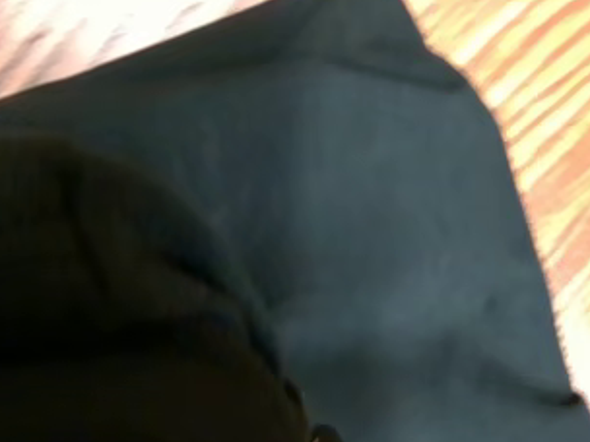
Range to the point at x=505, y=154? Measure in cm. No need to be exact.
21 cm
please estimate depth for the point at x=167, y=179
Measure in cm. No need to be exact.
17 cm
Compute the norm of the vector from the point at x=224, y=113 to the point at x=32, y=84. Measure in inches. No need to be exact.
2 in
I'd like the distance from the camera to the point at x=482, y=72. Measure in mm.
201 mm
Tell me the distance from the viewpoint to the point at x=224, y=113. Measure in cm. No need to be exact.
18 cm
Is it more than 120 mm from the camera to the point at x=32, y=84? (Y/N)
Y
